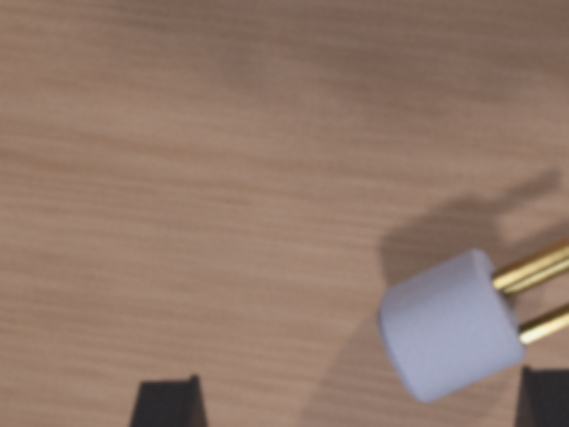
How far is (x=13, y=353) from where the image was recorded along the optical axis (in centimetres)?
21.3

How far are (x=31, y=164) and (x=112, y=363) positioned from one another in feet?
0.167

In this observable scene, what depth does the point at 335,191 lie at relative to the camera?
188 mm

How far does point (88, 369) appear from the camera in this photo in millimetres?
210

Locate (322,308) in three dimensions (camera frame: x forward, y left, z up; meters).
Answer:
(0.195, -0.009, -0.022)

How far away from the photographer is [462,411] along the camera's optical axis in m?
0.195

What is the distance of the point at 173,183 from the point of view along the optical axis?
195 millimetres

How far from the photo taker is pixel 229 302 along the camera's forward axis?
0.199m

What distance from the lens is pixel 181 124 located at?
0.191 meters

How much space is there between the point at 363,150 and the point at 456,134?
0.021 m

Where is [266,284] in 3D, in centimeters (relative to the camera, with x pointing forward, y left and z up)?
(19.6, 0.4, -1.6)

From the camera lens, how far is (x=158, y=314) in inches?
8.01
